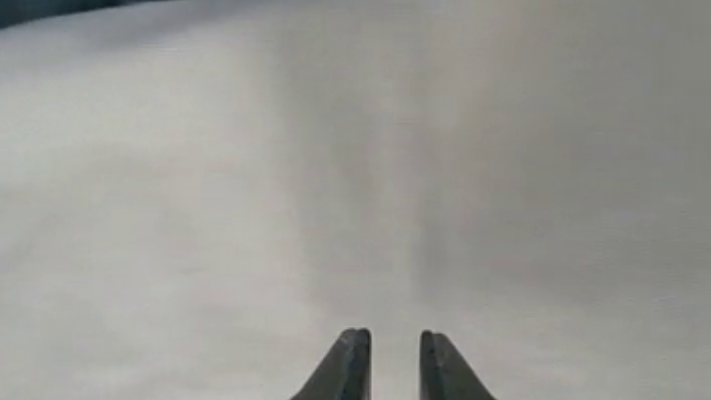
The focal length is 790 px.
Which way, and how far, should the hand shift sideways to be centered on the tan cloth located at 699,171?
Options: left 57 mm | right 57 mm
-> right 57 mm
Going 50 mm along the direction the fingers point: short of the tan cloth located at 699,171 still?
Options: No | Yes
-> No
